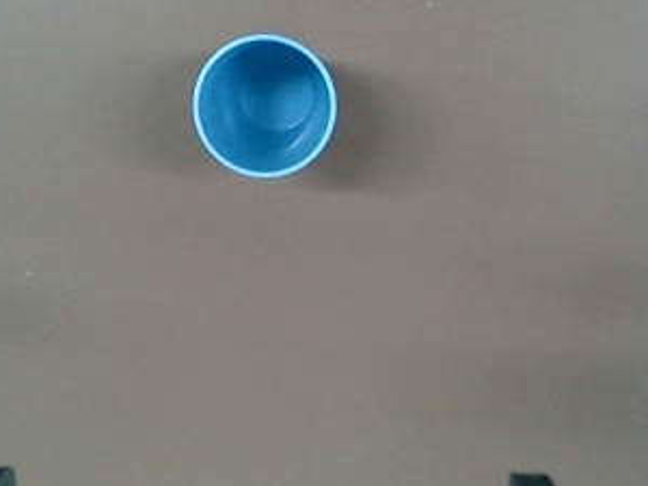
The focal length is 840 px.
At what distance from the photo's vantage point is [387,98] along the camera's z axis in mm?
557

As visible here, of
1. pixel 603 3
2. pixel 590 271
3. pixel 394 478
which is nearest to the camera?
pixel 603 3

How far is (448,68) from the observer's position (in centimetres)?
55.0

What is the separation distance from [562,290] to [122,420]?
0.331 meters

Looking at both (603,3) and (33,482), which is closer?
(603,3)

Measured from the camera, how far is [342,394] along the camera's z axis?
0.608 m

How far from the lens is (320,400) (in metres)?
0.610

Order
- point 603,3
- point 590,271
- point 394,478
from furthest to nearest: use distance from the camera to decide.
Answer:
point 394,478 > point 590,271 > point 603,3

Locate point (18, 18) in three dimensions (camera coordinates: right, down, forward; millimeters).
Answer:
(-207, -153, 557)

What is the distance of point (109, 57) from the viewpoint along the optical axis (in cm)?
56.0

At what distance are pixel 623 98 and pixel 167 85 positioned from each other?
1.002ft

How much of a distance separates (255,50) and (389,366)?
24.2 centimetres

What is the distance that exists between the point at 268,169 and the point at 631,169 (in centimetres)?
25.4

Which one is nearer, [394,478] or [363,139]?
[363,139]

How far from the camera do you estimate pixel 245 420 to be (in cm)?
61.7

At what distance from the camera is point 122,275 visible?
1.956ft

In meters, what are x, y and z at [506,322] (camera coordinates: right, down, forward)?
(0.128, 0.055, 0.589)

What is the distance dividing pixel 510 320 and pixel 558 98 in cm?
15.7

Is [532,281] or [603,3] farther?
[532,281]

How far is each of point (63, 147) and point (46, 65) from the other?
57 mm

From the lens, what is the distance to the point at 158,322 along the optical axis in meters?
0.603

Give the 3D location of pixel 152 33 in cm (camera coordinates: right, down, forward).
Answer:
(-11.6, -14.1, 55.5)

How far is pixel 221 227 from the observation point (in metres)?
0.584
